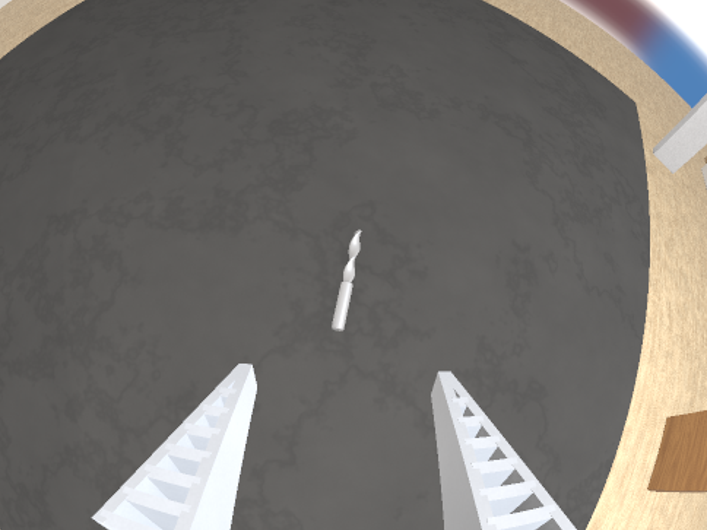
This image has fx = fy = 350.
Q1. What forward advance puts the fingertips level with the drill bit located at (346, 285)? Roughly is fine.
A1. approx. 11 cm

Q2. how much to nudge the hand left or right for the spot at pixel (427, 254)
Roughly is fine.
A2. right 6 cm

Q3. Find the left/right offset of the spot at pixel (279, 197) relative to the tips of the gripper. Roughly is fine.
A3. left 5 cm

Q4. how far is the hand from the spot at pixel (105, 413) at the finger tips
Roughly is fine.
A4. approx. 17 cm

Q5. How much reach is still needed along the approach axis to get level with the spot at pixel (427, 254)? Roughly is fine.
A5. approx. 14 cm

